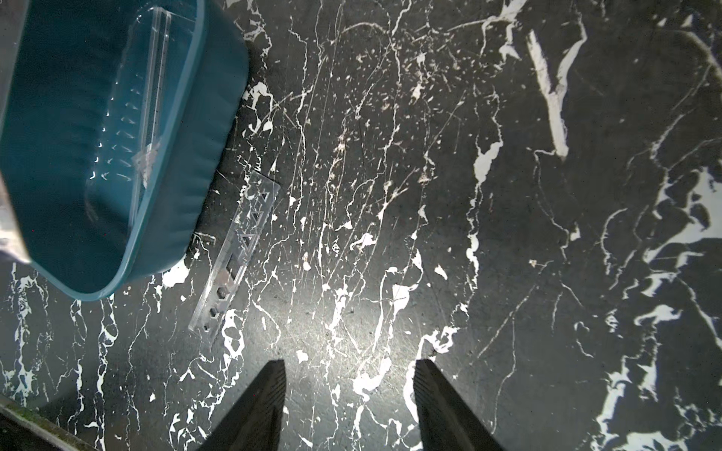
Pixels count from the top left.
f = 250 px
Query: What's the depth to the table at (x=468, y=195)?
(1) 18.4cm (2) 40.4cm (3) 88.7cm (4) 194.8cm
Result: (1)
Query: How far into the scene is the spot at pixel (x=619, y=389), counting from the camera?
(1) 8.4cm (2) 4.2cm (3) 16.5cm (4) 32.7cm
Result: (3)
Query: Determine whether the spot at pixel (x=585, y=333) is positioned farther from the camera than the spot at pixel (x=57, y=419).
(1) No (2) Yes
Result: (1)
